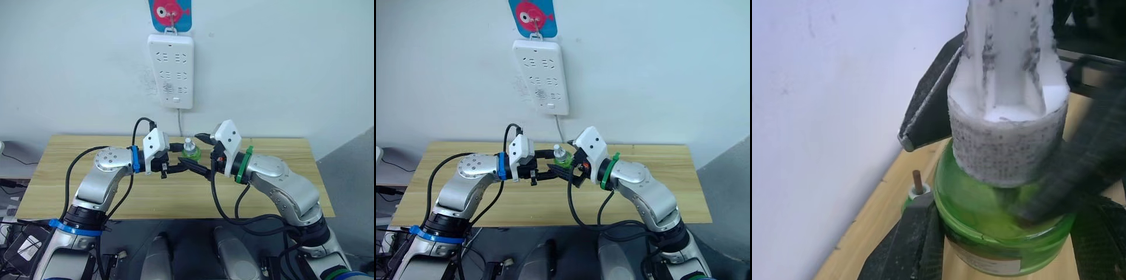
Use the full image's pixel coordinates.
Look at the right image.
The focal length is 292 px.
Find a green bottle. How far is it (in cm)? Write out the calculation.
Pixel: (1001, 231)
Opposite edges: (934, 189), (1057, 254)
Size in the image = √((1057 − 934)² + (254 − 189)²) = 139 px
Real size ≈ 3.8 cm
Distance from the camera = focal length × real size / size in the image = 292 × 3.8 / 139 = 8.0 cm
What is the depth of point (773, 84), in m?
0.218
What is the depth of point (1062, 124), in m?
0.061
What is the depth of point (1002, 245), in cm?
7.6
